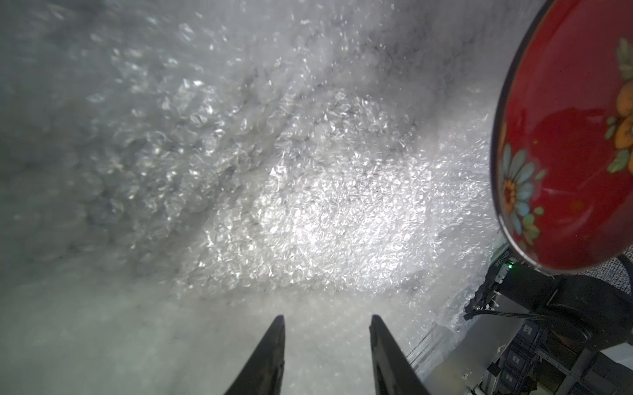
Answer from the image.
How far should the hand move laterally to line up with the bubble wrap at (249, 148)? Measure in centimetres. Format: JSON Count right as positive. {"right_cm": -3.9}
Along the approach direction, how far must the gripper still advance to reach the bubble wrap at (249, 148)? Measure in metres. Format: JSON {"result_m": 0.055}
